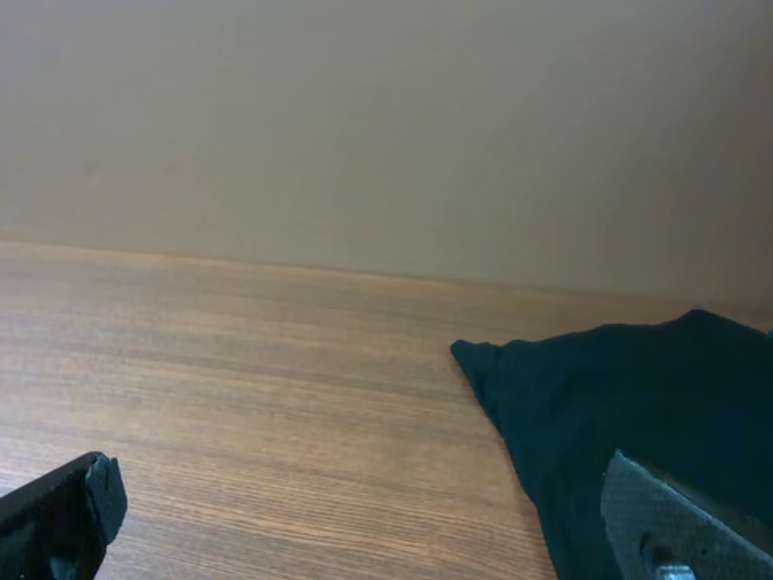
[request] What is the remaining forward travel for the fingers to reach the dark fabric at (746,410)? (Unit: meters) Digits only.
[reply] 0.251
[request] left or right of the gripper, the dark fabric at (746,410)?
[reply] right
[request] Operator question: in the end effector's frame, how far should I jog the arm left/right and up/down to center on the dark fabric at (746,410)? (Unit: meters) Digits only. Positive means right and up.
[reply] [0.290, -0.177]
